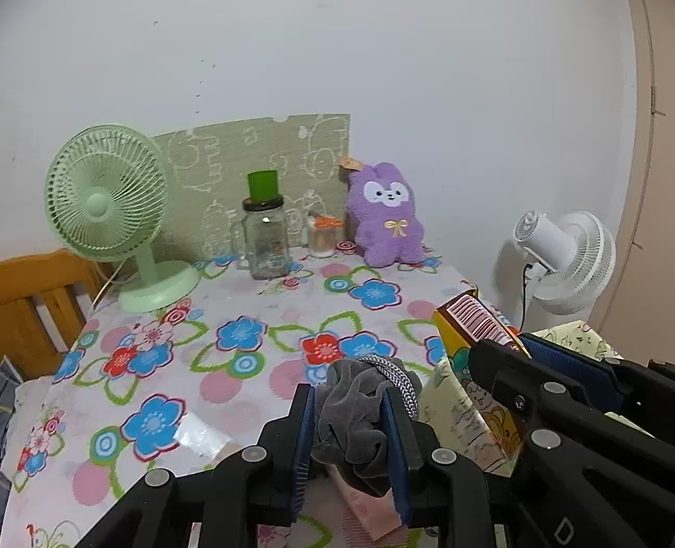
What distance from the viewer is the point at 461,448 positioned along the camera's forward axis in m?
0.18

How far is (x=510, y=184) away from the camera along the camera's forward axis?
29.35 inches

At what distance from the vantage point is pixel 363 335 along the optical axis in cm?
41.8

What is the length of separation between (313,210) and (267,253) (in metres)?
0.18

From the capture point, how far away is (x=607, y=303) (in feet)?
3.08

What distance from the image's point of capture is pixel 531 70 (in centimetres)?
60.2

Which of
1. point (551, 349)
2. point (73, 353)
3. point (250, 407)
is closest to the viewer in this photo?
point (551, 349)

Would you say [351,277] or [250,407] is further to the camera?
[351,277]

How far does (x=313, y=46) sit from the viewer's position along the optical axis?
519mm

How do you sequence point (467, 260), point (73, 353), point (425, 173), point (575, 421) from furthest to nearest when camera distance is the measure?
point (467, 260), point (425, 173), point (73, 353), point (575, 421)

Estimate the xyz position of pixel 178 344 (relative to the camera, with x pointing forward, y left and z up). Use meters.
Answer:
(0.408, 0.225, -0.094)

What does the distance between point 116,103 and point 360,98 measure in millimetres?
500

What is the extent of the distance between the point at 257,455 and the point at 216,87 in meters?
0.64

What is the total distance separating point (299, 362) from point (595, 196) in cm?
109.5

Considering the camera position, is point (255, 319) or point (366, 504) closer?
point (366, 504)

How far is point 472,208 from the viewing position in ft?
2.48

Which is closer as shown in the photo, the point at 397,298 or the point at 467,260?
the point at 397,298

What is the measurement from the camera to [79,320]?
60.3 centimetres

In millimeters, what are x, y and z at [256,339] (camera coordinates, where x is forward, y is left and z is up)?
(414, 108, -86)

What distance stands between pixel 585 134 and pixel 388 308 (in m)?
0.88

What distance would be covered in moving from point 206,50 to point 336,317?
562mm

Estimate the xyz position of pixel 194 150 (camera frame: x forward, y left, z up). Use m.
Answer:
(0.562, 0.281, 0.253)

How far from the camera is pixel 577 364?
0.09 meters
